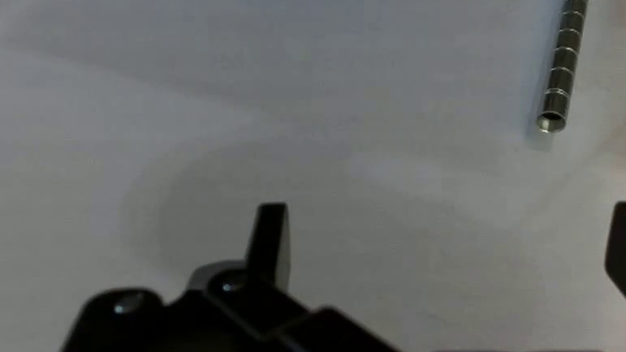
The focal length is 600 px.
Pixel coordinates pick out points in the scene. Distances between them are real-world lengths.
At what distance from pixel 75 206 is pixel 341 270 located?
187 mm

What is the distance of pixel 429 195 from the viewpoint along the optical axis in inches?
16.63

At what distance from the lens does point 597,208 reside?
41.7cm

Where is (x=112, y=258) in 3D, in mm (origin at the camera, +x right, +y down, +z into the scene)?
(-130, 54, 395)

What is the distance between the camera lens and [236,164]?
1.432 feet

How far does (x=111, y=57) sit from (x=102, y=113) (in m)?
0.058

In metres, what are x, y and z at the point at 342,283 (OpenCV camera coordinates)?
(0.019, 0.070, 0.386)

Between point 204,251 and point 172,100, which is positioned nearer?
point 204,251

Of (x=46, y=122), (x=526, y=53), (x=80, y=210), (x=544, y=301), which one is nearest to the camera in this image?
(x=544, y=301)

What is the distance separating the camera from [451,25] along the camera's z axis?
1.698 feet

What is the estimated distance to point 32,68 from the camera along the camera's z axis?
48.3 cm

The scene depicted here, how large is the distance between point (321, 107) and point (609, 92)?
9.33 inches

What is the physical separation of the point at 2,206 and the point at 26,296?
0.072 metres

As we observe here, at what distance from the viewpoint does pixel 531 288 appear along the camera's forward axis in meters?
0.384

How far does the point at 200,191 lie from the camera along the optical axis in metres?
0.424

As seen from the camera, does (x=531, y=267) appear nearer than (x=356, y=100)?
Yes

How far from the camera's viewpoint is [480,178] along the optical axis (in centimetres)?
43.0
